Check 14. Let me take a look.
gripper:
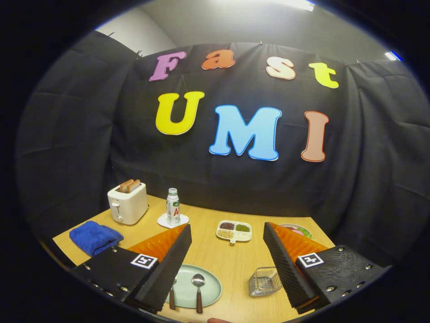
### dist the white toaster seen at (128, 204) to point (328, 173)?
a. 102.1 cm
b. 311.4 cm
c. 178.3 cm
a.

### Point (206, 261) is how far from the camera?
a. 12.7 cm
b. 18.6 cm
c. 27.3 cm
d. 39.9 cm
d.

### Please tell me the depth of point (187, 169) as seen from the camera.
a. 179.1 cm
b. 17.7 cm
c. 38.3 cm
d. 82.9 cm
d.

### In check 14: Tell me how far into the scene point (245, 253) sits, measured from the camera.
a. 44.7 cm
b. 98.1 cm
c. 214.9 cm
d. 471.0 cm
a.

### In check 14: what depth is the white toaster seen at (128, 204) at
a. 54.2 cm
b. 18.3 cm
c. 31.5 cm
a.

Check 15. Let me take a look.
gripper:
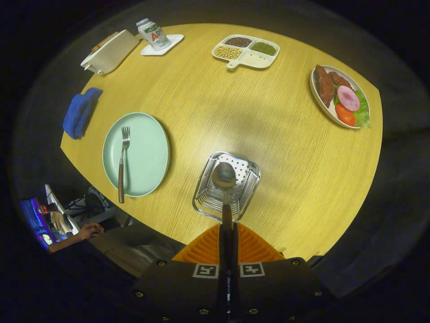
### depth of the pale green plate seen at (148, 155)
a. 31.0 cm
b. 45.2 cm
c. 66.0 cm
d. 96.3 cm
a.

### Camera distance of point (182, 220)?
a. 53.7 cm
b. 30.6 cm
b.

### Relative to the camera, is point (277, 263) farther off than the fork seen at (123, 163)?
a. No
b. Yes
a.

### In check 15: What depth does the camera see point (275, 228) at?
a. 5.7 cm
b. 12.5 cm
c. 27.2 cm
c.

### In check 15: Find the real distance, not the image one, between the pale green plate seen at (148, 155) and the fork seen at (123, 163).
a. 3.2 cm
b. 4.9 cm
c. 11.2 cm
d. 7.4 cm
d.

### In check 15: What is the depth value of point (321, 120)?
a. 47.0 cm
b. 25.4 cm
b.

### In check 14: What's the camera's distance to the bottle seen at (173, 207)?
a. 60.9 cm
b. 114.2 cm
a.

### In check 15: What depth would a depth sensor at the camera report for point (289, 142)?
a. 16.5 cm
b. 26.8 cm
b.

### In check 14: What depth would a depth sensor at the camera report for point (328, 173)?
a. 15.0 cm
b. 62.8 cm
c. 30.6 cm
b.

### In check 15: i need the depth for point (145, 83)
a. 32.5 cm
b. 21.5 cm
a.

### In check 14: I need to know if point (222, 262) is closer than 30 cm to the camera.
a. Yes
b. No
b.

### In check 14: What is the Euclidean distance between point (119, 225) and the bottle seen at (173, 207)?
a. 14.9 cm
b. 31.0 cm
b.

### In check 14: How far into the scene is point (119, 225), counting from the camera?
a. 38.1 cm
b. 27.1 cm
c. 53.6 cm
c.

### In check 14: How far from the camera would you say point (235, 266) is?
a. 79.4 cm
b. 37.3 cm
b.

